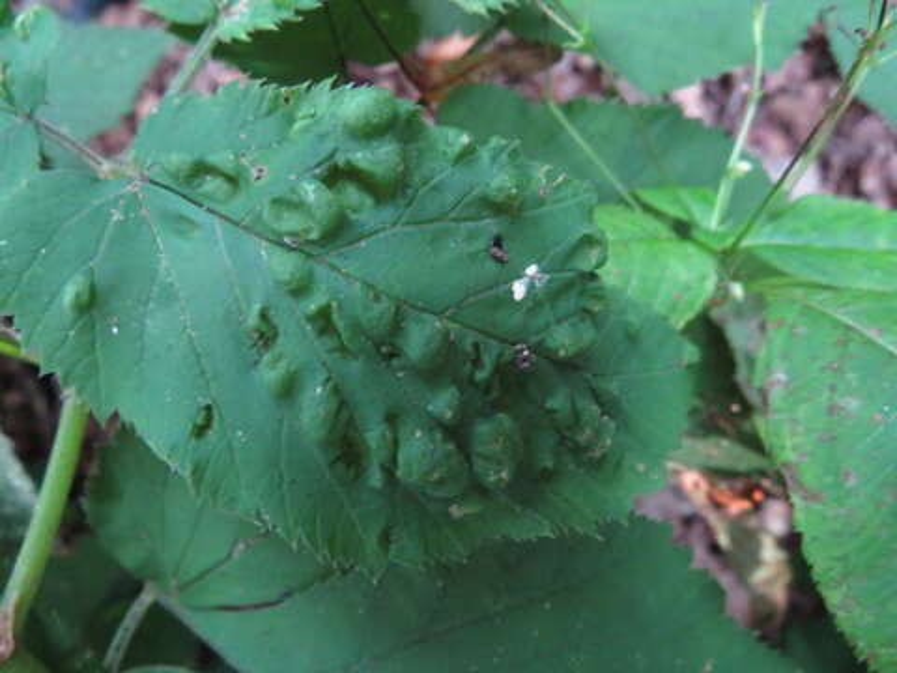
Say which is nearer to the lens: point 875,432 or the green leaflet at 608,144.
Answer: point 875,432
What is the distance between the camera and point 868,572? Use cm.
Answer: 20.1
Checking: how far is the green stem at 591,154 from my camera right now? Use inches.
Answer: 8.9
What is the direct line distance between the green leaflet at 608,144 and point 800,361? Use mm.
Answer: 59
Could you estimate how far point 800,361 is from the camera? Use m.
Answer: 0.210
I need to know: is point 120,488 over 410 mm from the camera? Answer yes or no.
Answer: no
